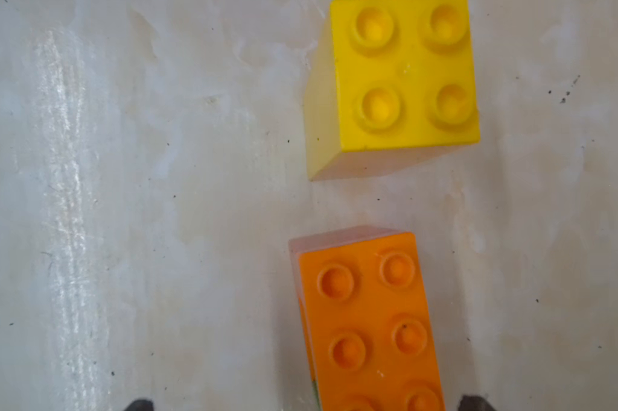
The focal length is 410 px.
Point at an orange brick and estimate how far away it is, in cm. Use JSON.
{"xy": [354, 267], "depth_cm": 10.6}
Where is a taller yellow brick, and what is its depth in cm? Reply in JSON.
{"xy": [390, 94], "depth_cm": 9.2}
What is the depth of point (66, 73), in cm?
15.7
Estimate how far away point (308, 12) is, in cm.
16.7
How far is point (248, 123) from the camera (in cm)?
16.3
